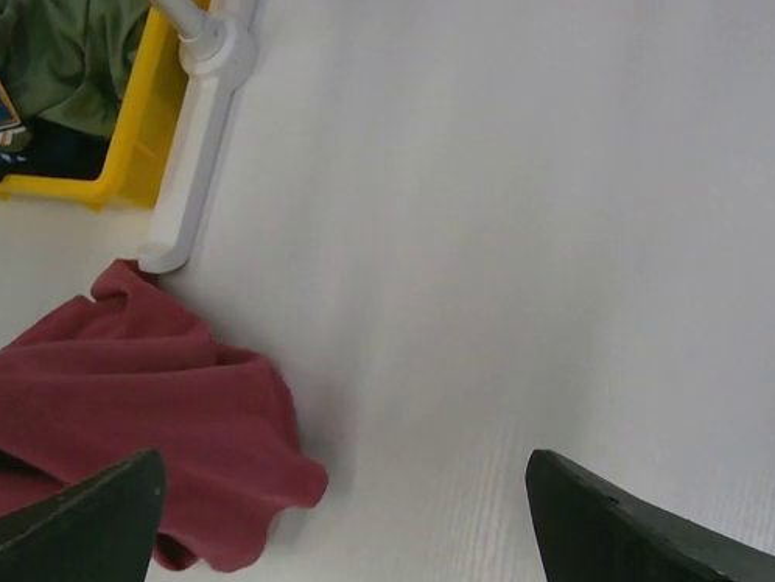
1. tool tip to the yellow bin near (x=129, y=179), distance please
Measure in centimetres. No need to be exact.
40 cm
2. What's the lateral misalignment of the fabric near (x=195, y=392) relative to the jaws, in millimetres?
left 85 mm
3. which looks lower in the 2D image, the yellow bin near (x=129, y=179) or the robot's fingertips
the robot's fingertips
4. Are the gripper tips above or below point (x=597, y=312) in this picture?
below
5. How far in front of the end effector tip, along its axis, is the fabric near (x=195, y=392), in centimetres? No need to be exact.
13 cm
